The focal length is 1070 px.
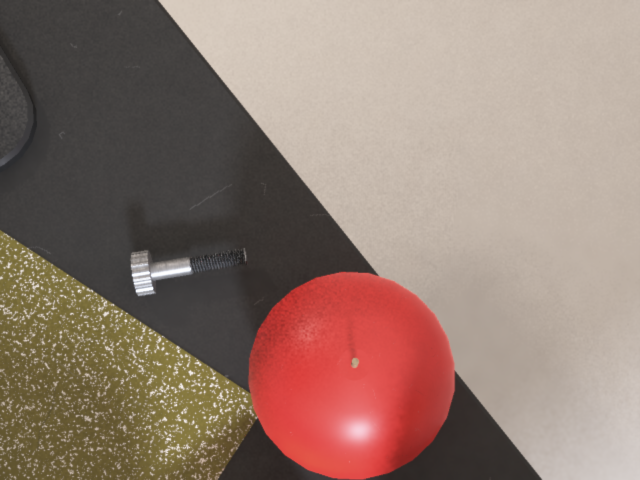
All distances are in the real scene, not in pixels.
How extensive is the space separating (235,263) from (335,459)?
107 mm

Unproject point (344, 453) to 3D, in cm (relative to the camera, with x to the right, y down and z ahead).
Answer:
(0.9, 7.9, 39.6)

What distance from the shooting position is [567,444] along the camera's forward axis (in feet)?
4.252

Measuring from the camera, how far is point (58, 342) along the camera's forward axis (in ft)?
1.535

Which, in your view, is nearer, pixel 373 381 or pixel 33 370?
pixel 373 381

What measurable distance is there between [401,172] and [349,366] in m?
0.994

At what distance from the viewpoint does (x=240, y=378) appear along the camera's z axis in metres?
0.465

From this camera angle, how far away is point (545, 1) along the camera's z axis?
1425 millimetres

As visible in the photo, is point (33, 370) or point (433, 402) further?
point (33, 370)

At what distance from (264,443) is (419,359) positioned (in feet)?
0.317

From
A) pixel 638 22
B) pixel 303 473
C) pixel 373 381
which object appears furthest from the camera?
pixel 638 22

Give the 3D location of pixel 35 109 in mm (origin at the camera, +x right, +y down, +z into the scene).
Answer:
(-130, -60, 488)

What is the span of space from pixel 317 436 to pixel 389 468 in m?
0.034

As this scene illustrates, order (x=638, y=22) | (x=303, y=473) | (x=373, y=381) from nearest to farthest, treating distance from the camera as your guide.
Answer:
(x=373, y=381)
(x=303, y=473)
(x=638, y=22)

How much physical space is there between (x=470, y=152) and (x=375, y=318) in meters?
1.005

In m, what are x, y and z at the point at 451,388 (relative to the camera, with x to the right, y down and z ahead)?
(0.051, 0.057, 0.413)

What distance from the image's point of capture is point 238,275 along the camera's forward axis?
0.475 m

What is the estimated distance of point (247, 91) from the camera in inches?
54.96

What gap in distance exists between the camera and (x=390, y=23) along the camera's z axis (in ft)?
4.651

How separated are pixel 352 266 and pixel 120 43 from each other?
151mm

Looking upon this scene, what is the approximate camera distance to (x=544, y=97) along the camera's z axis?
139.5 centimetres

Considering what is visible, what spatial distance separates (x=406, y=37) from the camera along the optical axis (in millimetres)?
1413
